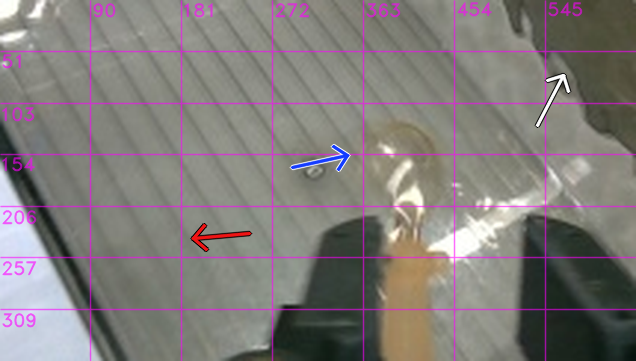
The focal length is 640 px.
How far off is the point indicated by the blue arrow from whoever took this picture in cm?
22.1
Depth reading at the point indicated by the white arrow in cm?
19.9
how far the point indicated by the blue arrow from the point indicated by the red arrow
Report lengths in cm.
5.8
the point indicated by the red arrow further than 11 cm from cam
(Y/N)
Y
